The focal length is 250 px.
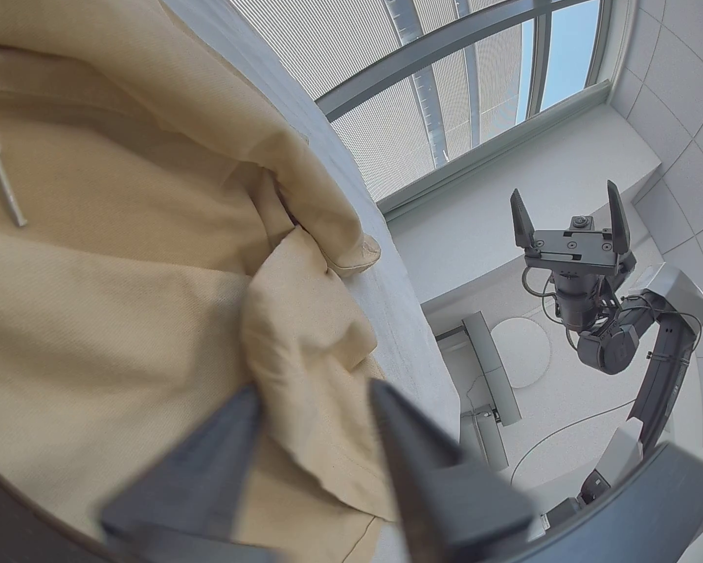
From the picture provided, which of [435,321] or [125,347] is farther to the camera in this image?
[435,321]

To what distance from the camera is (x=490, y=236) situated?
1868mm

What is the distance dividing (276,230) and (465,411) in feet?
9.085

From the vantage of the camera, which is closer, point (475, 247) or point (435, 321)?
point (475, 247)

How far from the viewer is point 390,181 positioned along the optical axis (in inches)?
74.13

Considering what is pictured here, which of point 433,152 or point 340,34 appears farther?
point 433,152

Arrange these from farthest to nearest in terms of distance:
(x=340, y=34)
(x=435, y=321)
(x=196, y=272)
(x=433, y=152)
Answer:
1. (x=435, y=321)
2. (x=433, y=152)
3. (x=340, y=34)
4. (x=196, y=272)

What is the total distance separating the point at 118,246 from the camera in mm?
62

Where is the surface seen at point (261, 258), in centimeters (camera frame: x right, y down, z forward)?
(-5.0, -1.2, 13.5)

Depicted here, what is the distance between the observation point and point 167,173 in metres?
0.080

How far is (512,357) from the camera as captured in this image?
2.262 meters

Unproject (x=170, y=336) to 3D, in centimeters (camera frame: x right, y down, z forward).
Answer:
(-6.0, 2.0, 7.2)

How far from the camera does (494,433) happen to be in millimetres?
1945

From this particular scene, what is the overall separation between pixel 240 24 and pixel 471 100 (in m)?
1.585

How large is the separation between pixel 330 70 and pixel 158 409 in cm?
148.9

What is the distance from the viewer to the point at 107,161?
0.056 meters

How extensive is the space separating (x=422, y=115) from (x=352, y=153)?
514 millimetres

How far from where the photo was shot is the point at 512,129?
1.685 metres

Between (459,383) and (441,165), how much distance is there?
2.016 metres

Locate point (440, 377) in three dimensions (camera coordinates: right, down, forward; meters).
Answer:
(0.237, 0.252, 0.648)

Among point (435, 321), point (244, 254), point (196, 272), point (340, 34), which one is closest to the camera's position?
point (196, 272)

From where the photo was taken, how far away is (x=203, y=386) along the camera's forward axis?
0.079m

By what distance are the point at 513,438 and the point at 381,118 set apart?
2.738 meters
